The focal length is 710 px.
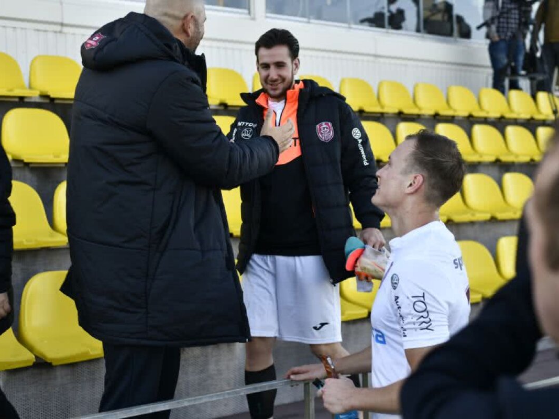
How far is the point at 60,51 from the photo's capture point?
5.26 m

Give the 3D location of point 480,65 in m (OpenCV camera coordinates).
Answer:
(2.38, -1.71, 8.42)

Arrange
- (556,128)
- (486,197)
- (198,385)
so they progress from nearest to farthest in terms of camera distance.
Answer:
(556,128) → (198,385) → (486,197)

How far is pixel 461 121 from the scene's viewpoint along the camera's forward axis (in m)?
6.74

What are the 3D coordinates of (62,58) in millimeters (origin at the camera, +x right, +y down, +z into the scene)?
(-1472, -1020, 4843)

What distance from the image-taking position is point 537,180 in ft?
2.09

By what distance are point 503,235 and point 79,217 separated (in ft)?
13.8

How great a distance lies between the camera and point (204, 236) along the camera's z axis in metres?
1.93

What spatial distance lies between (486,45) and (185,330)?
25.0 ft

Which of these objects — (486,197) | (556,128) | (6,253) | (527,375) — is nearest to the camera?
(556,128)

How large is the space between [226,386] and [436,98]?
4.44 metres

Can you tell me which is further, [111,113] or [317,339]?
[317,339]

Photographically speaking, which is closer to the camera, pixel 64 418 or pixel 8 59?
pixel 64 418

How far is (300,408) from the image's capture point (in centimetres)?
348

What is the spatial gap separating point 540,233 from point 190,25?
5.12 ft

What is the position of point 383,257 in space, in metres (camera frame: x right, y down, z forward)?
(0.31, 0.14, 2.13)

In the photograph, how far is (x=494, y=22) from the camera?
25.5 ft

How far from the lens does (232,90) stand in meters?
5.29

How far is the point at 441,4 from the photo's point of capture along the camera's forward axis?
8442 mm

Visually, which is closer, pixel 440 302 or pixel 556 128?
pixel 556 128

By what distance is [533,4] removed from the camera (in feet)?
28.7

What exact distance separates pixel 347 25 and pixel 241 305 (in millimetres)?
5925

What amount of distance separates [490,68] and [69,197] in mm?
7432
